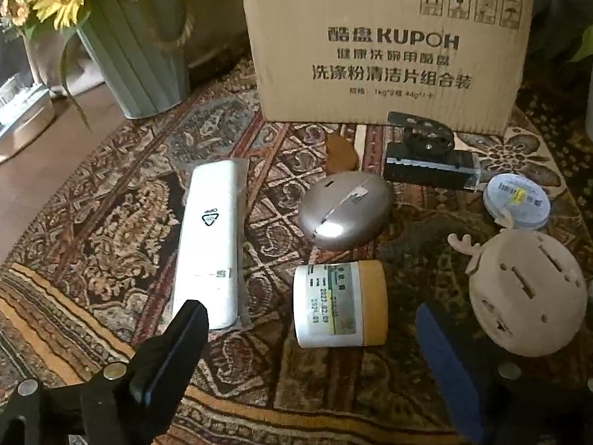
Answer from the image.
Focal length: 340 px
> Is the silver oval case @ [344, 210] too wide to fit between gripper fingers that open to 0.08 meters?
no
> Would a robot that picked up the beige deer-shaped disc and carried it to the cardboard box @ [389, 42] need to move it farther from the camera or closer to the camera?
farther
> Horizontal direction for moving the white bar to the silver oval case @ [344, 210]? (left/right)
right
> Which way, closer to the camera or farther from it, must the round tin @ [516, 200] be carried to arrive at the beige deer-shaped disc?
closer
